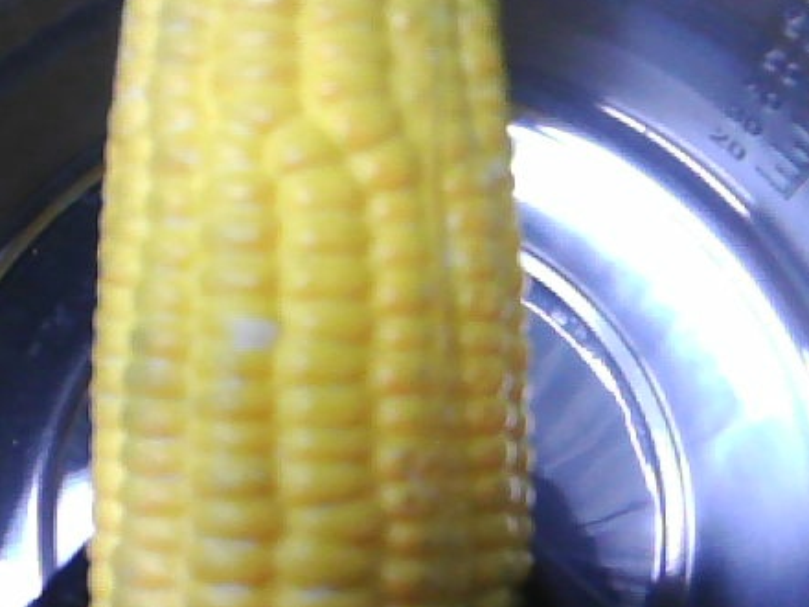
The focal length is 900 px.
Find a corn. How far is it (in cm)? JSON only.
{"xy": [311, 561], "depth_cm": 7.9}
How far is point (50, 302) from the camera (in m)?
0.184
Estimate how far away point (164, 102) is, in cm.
8.8
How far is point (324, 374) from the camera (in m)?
0.081
